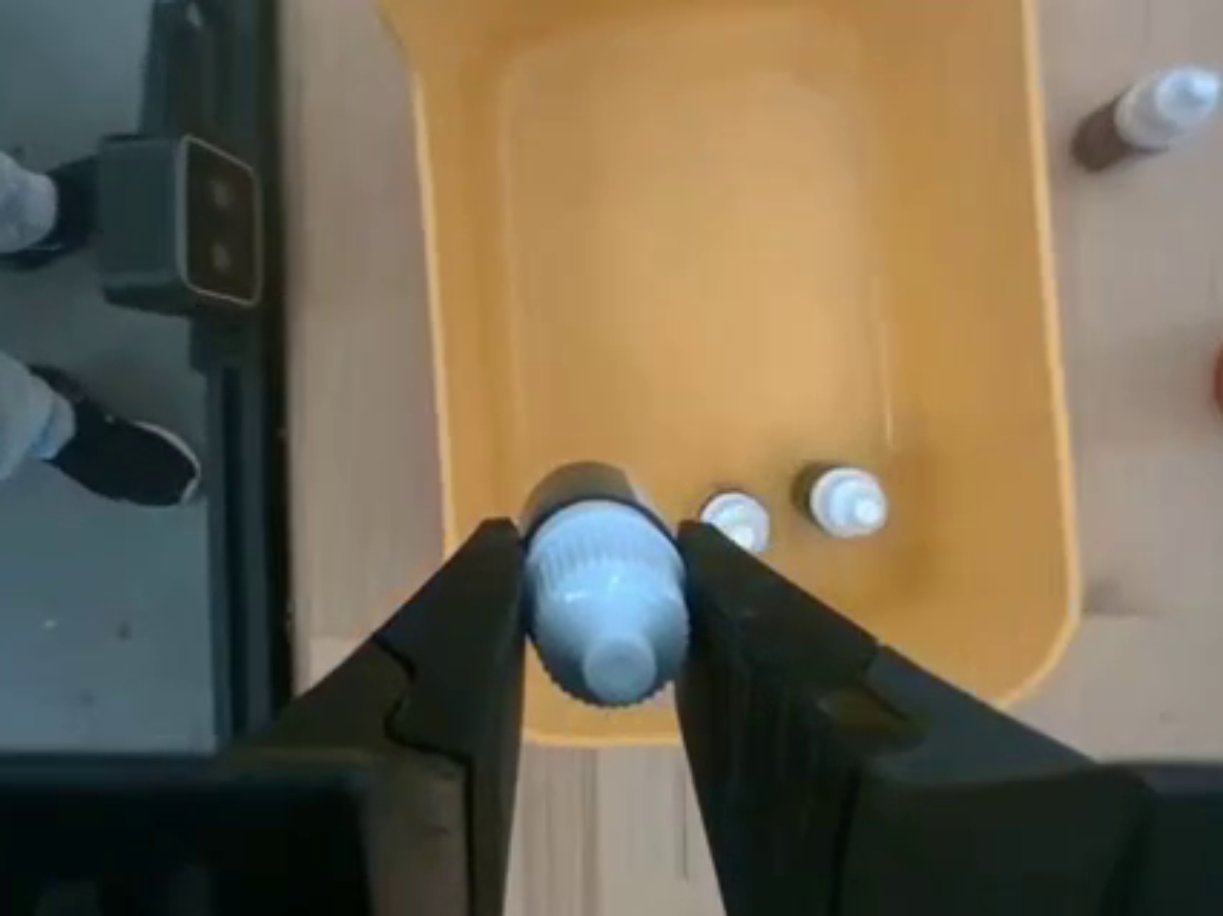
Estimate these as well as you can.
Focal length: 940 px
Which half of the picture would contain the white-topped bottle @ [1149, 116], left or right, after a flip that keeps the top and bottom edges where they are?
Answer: Left.
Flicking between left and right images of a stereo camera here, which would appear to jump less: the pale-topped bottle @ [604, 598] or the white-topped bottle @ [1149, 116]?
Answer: The white-topped bottle.
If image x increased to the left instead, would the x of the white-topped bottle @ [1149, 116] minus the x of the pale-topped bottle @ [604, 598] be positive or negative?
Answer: Negative.
